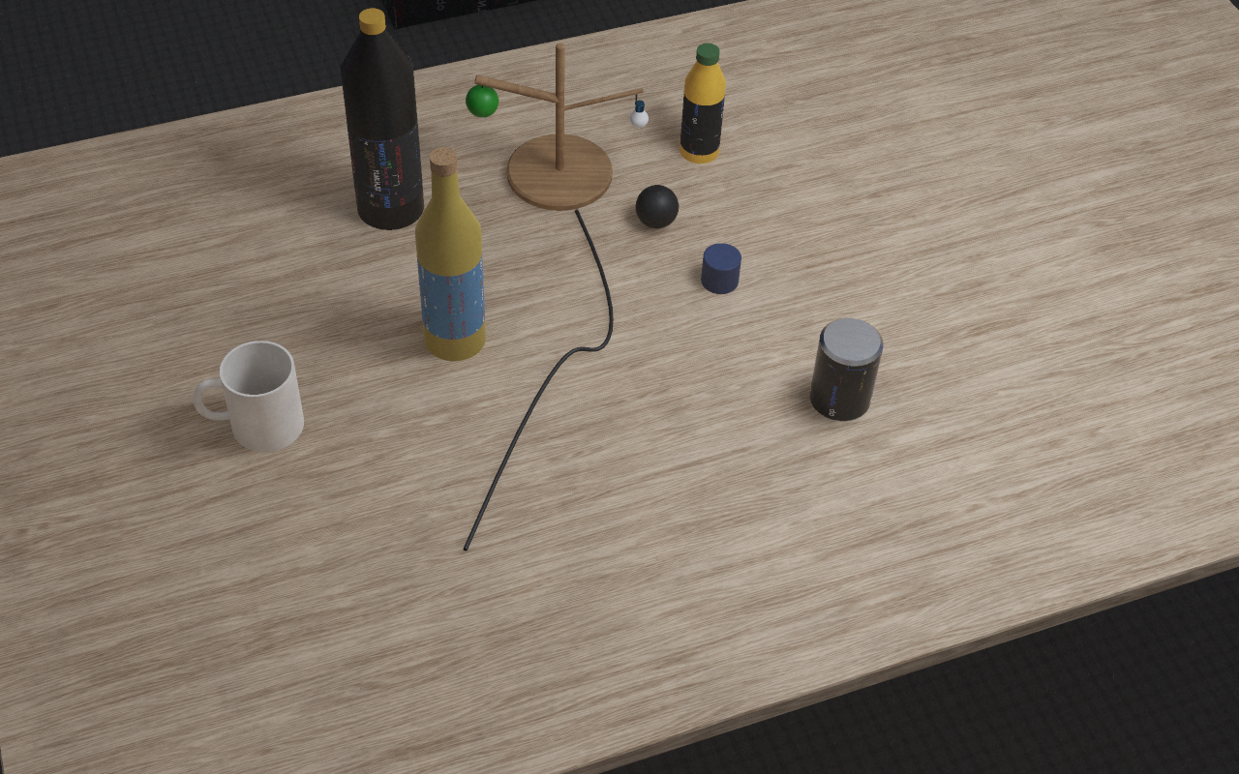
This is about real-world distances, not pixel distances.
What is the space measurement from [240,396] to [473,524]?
0.298 meters

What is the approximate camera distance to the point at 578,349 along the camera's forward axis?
6.892 ft

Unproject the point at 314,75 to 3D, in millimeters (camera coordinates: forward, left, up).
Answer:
(3676, 656, 668)

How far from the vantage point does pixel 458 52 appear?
147.25 inches

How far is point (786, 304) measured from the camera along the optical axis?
216.6 centimetres

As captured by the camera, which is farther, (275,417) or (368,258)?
(368,258)

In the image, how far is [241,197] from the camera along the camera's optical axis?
225.9cm

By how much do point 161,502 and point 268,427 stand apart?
14.7 cm

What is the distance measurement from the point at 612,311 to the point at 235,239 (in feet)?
1.641

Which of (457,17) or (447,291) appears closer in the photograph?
(447,291)

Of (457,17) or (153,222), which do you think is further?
(457,17)

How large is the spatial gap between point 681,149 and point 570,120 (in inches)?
6.56

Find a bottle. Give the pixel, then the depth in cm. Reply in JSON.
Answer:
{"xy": [382, 127], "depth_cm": 209.4}

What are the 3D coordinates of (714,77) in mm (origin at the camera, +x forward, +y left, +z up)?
(2229, -124, 403)

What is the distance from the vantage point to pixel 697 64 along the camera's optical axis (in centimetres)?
222.6

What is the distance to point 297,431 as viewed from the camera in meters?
1.999

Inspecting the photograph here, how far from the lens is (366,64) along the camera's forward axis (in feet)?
6.690

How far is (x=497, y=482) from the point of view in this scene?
1968 millimetres
